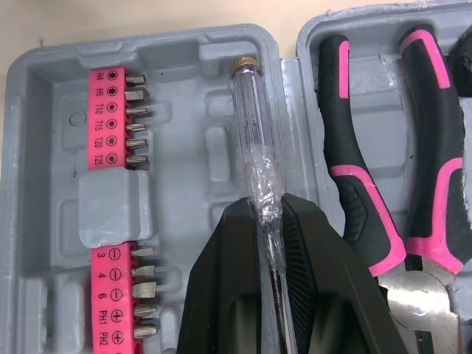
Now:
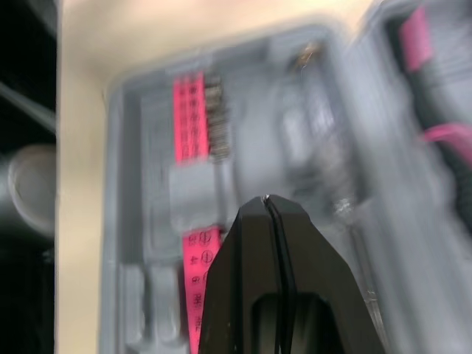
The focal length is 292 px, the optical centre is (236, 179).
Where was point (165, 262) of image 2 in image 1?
[72, 275]
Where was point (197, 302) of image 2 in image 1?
[102, 319]
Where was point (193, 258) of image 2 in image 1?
[101, 275]
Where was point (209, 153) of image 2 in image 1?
[126, 162]
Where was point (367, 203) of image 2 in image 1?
hidden
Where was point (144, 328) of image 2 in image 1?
[46, 342]
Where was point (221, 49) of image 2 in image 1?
[147, 44]
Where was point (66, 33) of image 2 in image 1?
out of view
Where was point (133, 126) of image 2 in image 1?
[42, 118]
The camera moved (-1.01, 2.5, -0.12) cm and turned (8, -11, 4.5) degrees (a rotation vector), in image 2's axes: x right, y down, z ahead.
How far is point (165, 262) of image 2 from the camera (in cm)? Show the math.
Match in image 1: (72, 275)
Lens distortion: small
Corrected for the turn = (72, 275) rotated by (-8, 11, -4.5) degrees = (141, 323)
Disparity in y = 323 − 262 = 61 px
Pixels from centre = 323 − 179 = 144 px
Depth = (focal length × move down − pixels from centre × move ahead) / disparity = (292 × 2.5 − 144 × (-0.12)) / 61 = (730 − (-17.28)) / 61 = 747.28 / 61 = 12.3 cm
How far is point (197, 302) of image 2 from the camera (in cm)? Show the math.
Match in image 1: (102, 319)
Lens distortion: small
Corrected for the turn = (102, 319) rotated by (-8, 11, -4.5) degrees = (170, 370)
Disparity in y = 370 − 302 = 68 px
Pixels from centre = 370 − 179 = 191 px
Depth = (focal length × move down − pixels from centre × move ahead) / disparity = (292 × 2.5 − 191 × (-0.12)) / 68 = (730 − (-22.92)) / 68 = 752.92 / 68 = 11.1 cm
